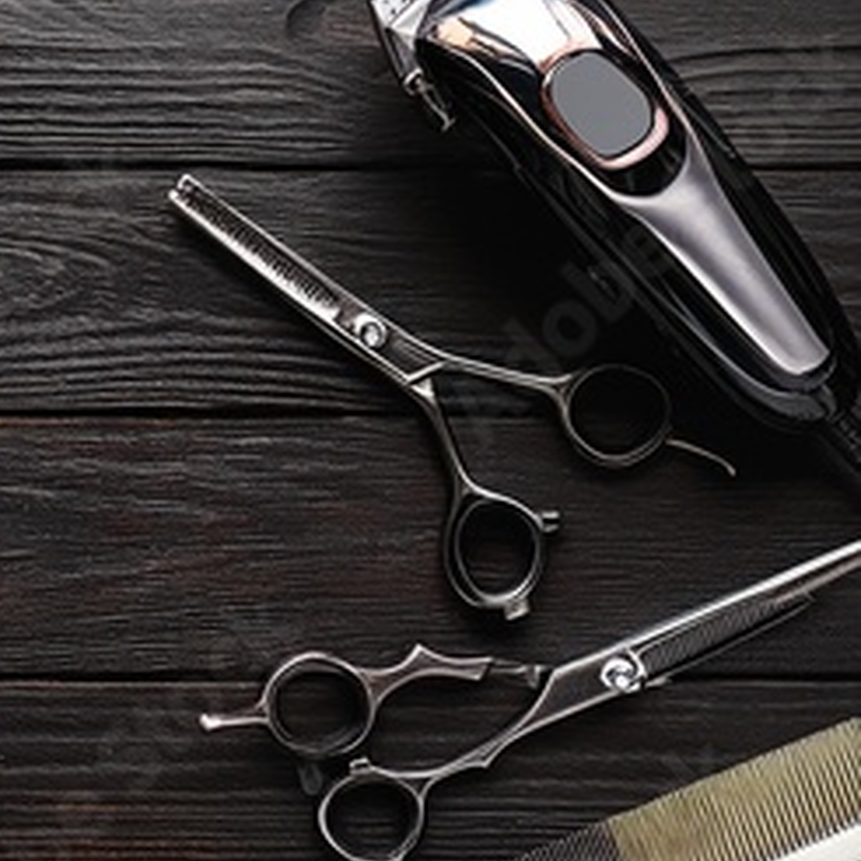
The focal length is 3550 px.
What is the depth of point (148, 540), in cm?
89.1
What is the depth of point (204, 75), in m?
0.892
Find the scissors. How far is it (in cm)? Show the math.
Location: (407, 362)
Edge pixels: (169, 194), (729, 474)
Span in pixels = √((729 − 169)² + (474 − 194)²) = 626 px
True span ≈ 15.6 cm
Distance from the camera = focal length × true span ÷ span in pixels = 3550 × 15.6 ÷ 626 = 88.5 cm
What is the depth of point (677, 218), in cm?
84.4
